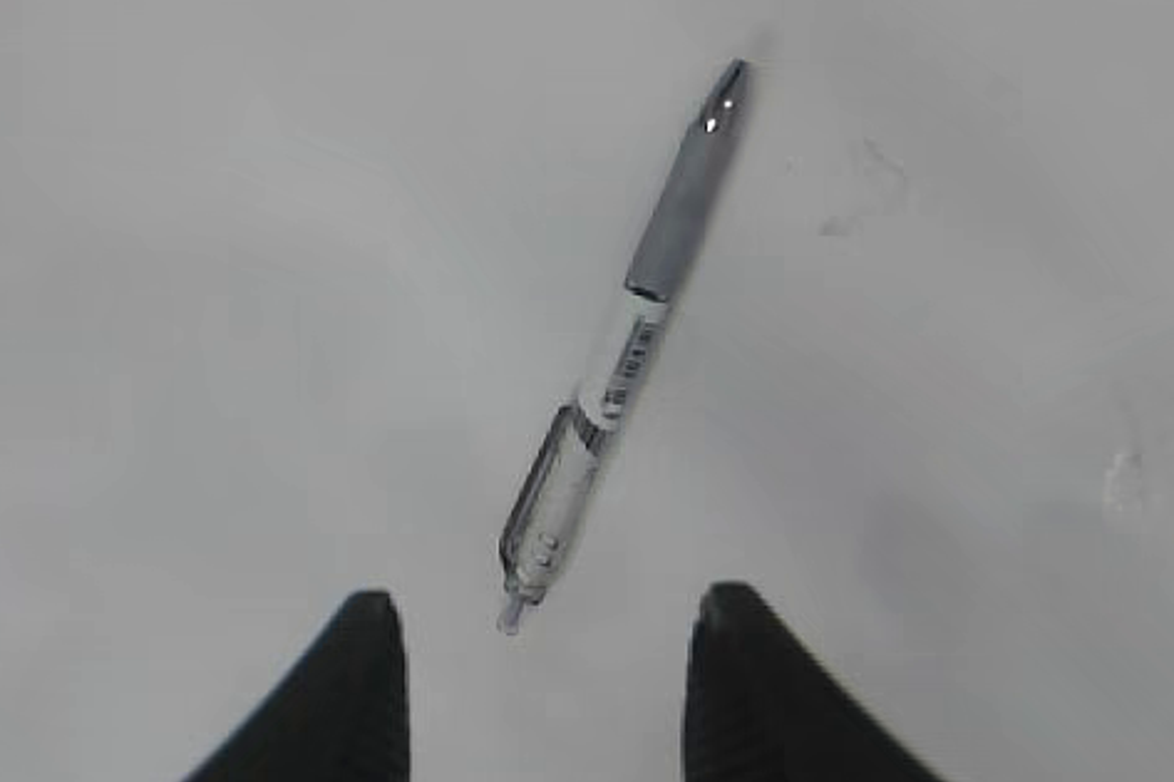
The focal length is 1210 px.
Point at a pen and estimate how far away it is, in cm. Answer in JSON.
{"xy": [614, 373], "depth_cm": 29.0}
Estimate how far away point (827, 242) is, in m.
0.281
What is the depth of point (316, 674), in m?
0.099
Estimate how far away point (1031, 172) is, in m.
0.268
